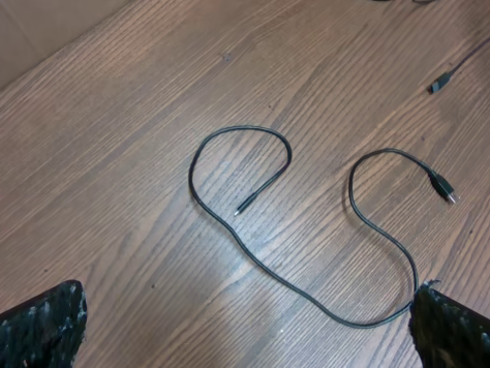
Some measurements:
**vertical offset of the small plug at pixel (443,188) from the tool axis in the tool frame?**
Down 129 mm.

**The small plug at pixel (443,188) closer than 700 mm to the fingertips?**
Yes.

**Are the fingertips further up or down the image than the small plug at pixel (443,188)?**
Down.

